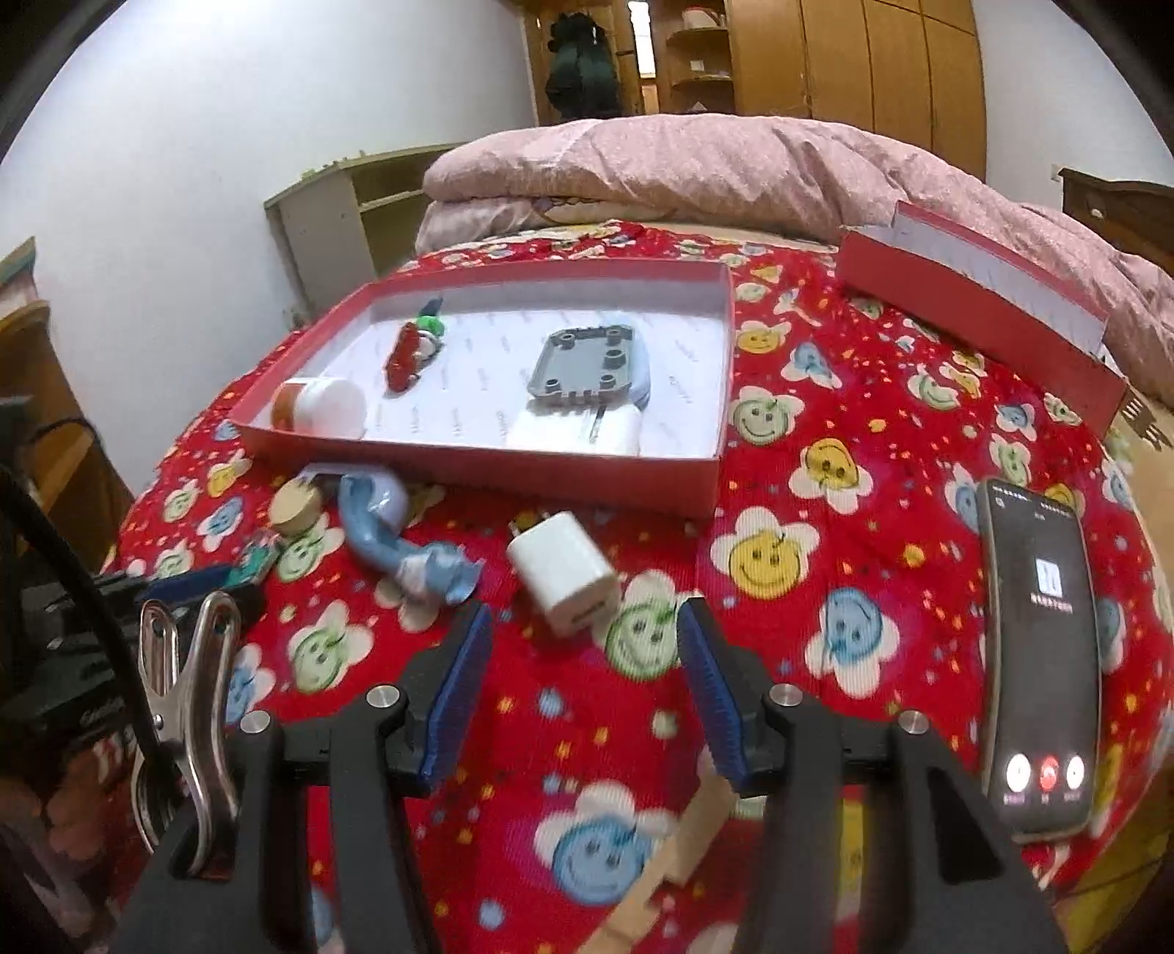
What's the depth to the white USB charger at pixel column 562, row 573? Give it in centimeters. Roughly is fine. About 13 cm from the camera.
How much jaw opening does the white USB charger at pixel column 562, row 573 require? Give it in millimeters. The white USB charger at pixel column 562, row 573: about 26 mm.
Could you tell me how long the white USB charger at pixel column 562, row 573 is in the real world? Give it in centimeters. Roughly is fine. Roughly 4 cm at its longest.
